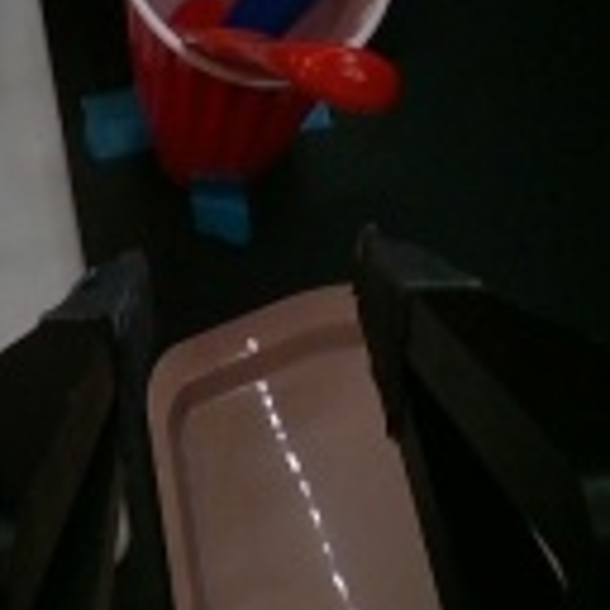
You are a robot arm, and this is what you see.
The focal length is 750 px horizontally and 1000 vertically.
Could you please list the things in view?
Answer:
Red cup, red and blue items inside it, blue tape, pinkish-brown tray, gripper fingers
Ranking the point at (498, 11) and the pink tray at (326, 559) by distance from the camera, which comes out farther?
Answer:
The point at (498, 11).
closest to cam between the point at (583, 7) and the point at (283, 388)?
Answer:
The point at (283, 388).
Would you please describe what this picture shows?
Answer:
Two dark gripper fingers reach over a pinkish-brown tray on a black surface, with a red cup holding red and blue items and surrounded by pieces of blue tape beyond it.
